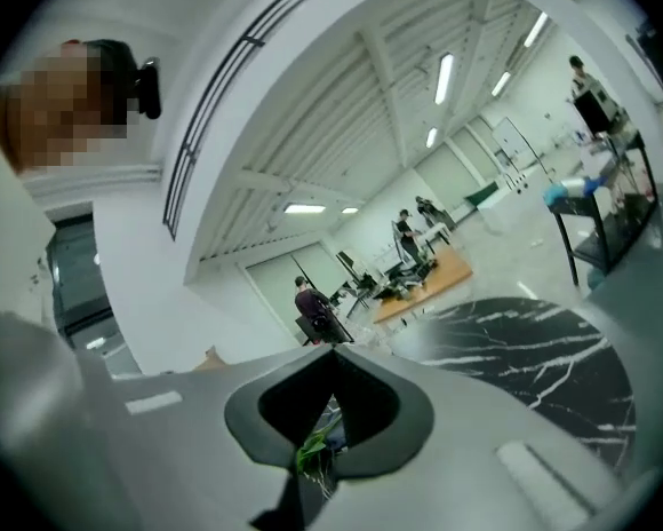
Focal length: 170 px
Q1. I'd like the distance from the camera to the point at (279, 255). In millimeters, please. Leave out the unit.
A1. 4712

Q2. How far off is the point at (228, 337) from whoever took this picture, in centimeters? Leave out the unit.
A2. 255.6

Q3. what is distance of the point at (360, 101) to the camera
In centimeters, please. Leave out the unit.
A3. 173.2

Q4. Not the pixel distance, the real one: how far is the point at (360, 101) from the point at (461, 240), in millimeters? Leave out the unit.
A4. 4004

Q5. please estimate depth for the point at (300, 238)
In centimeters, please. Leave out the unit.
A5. 552.3

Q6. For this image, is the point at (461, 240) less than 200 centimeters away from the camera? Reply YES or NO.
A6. NO.

